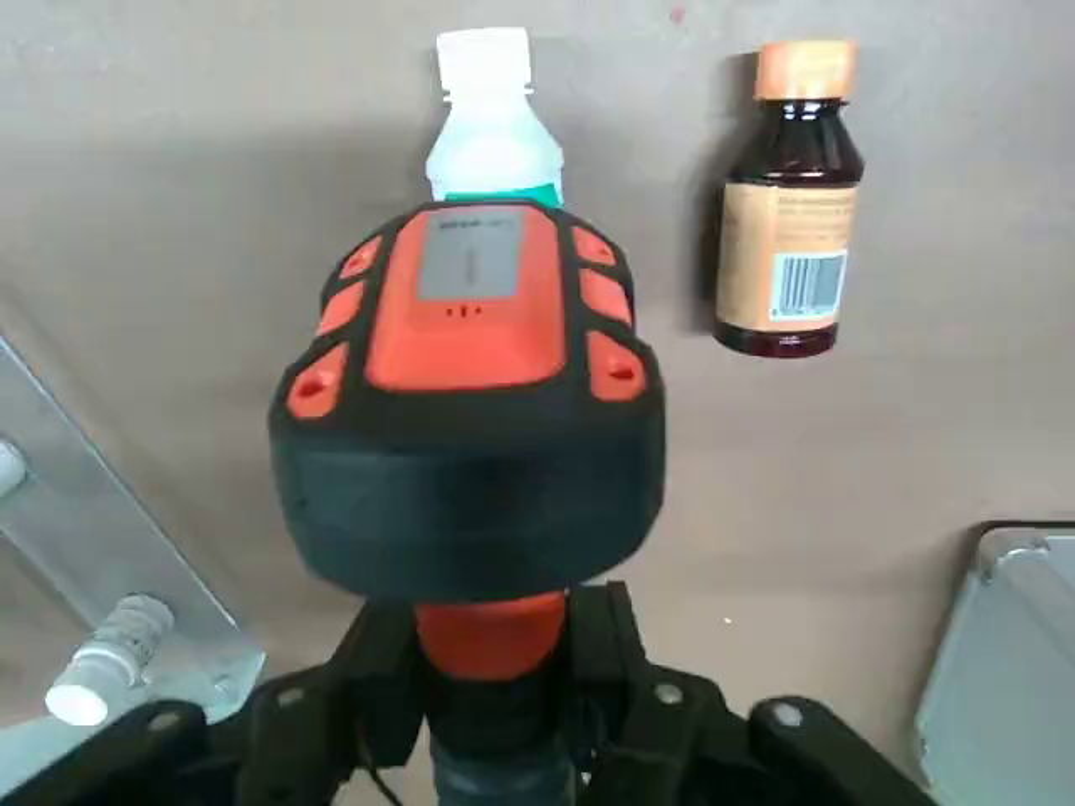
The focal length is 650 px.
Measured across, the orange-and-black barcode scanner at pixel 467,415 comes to 50mm.
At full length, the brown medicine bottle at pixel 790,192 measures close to 98mm.
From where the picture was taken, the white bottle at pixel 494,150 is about 200mm away.
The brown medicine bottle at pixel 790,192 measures 40mm across.
